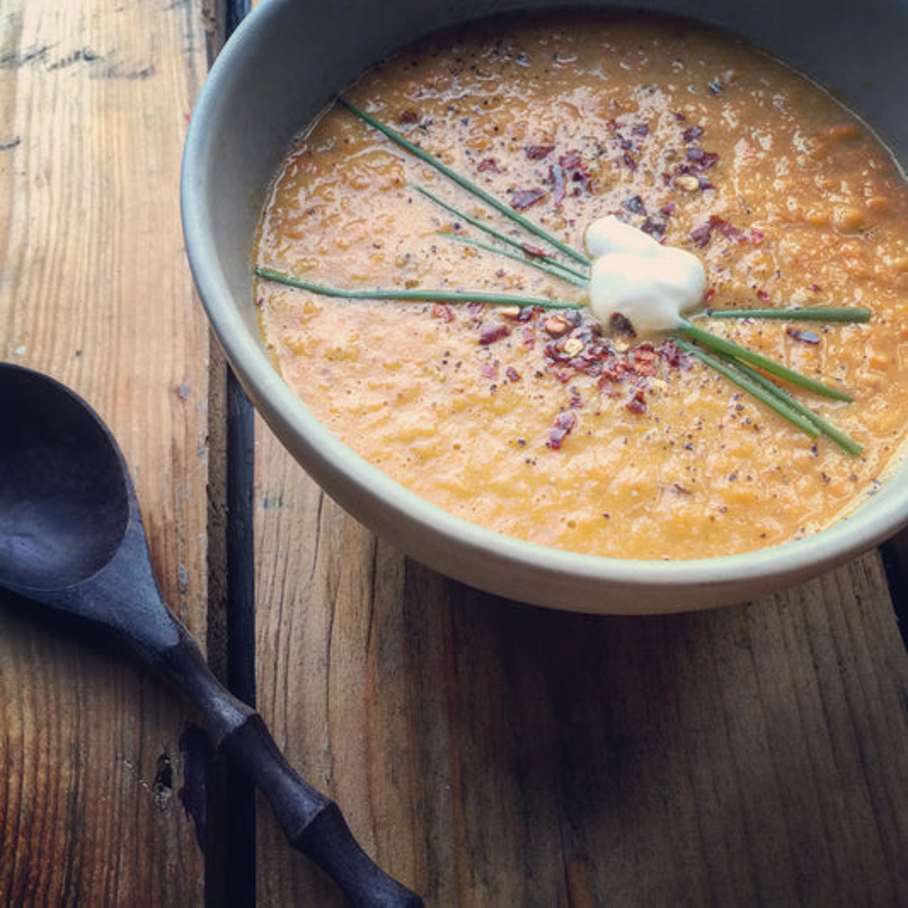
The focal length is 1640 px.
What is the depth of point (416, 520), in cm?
28.4
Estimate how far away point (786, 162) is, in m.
0.360
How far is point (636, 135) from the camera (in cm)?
36.2
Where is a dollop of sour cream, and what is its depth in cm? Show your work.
Position in the image: (641, 276)
Endpoints: (586, 242), (694, 309)
Size in the image = √((694 - 586)² + (309 - 242)²) = 127 px
Actual size ≈ 2.6 cm
Depth = focal length · actual size / size in the image = 1640 · 2.6 / 127 = 33.6 cm
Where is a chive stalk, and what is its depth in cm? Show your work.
Position in the image: (419, 293)
Endpoints: (256, 273), (580, 307)
Size in the image = √((580 - 256)² + (307 - 273)²) = 326 px
Actual size ≈ 6.6 cm
Depth = focal length · actual size / size in the image = 1640 · 6.6 / 326 = 33.2 cm
